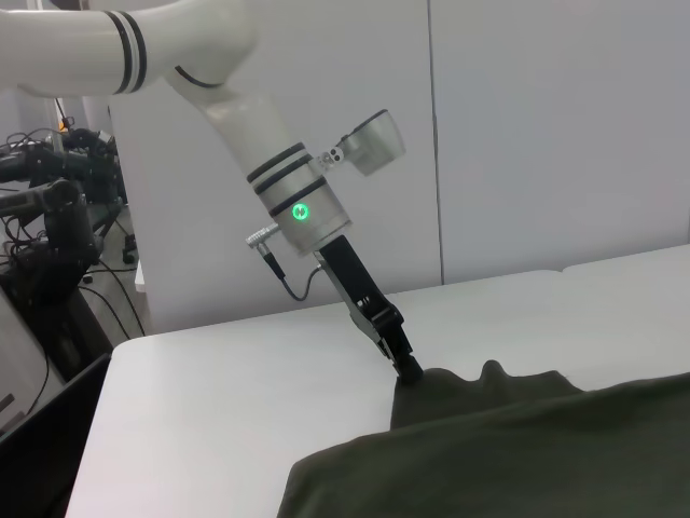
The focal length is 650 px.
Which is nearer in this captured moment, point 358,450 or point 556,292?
point 358,450

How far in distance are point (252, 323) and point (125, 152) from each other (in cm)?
25.8

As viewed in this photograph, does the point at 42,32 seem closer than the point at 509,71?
Yes

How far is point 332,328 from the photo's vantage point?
2.578ft

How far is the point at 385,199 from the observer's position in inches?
34.05

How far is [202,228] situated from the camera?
0.83 m

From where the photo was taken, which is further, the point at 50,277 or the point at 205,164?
the point at 50,277

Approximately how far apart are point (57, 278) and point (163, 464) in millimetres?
1246

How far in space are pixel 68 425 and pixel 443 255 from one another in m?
0.51

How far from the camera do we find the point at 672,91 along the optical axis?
0.90 meters

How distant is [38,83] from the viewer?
0.44 m

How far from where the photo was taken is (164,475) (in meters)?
0.53

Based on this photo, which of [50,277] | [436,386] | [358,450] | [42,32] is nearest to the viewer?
[42,32]

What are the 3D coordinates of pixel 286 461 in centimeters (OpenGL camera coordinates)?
(-5.3, -16.1, -52.9)

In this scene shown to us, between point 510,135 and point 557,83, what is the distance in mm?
89

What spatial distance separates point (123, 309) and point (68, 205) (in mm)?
560

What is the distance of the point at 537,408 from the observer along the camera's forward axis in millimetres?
547

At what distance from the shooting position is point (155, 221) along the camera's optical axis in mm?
821

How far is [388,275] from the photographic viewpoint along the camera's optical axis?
2.951 ft

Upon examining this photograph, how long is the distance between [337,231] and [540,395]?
23.1 cm

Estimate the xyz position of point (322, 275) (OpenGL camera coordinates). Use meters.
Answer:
(-0.039, -0.019, -0.881)

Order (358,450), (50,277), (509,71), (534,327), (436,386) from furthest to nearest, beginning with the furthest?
(50,277) → (509,71) → (534,327) → (436,386) → (358,450)

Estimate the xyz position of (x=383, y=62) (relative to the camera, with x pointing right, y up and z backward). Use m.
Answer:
(0.039, 0.246, -0.809)
